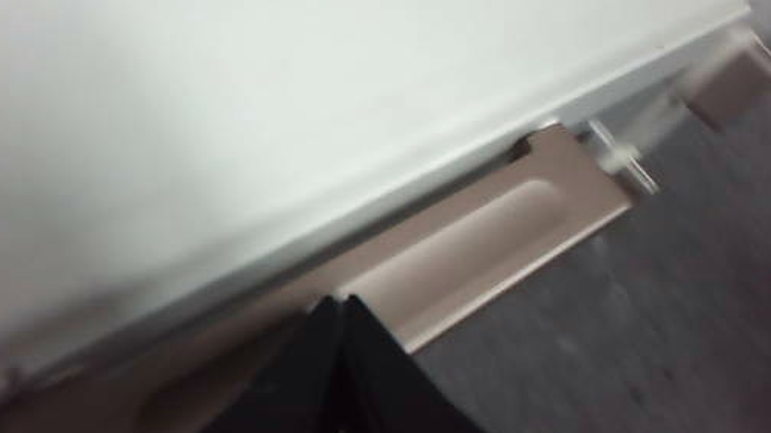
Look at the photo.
### What planar move lines the claw up with the beige handle at pixel x=485, y=254, no forward motion?
[A] left by 1.1 inches; up by 0.0 inches [B] right by 1.1 inches; up by 0.0 inches
B

### tcp to the beige handle at pixel x=485, y=254 along the approach axis, how far
[A] 1.2 inches [B] 0.8 inches [C] 1.9 inches
B

